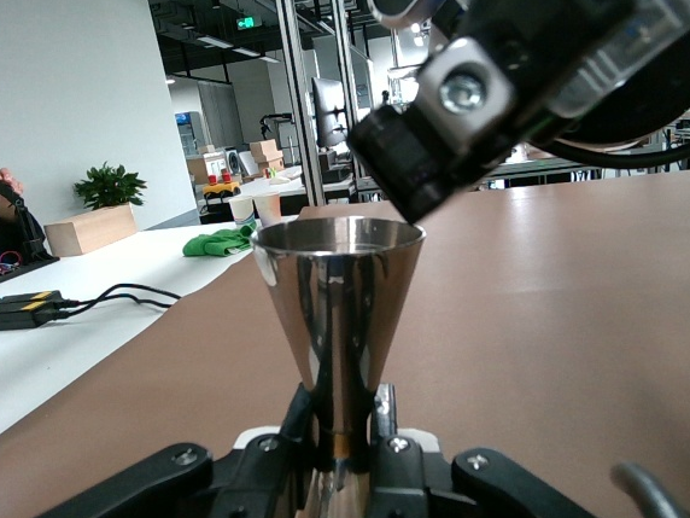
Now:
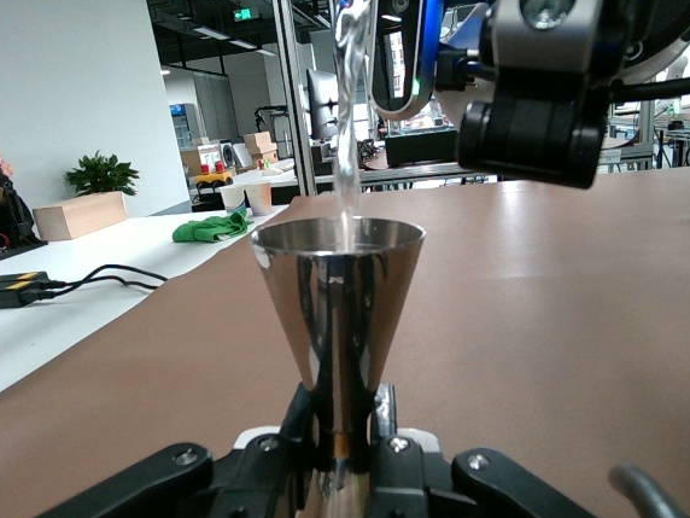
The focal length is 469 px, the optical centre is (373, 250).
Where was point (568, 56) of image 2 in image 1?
moved
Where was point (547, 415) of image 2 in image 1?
[572, 442]
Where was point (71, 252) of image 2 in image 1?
[83, 269]
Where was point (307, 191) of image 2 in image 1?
[315, 200]
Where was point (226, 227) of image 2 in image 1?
[236, 240]
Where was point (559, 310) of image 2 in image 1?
[577, 327]
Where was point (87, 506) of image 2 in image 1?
on the gripper
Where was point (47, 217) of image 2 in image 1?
[58, 233]
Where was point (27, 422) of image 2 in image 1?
[47, 452]
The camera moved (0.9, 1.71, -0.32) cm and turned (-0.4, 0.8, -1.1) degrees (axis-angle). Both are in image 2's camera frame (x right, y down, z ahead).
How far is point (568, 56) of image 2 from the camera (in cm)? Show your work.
In image 1: it moved, so can't triangulate
Estimated depth ≈ 11.8 cm
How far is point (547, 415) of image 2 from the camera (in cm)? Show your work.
In image 1: (572, 442)
Lens distortion: small
Corrected for the turn = (572, 442) rotated by (0.4, -0.8, 1.1) degrees = (560, 441)
Disparity in y = 441 - 415 = 26 px
Pixels from centre = 441 - 250 = 191 px
Depth = (focal length × move down - pixels from centre × move ahead) / disparity = (469 × 1.71 - 191 × (-0.32)) / 26 = (801.99 - (-61.12)) / 26 = 863.11 / 26 = 33.2 cm
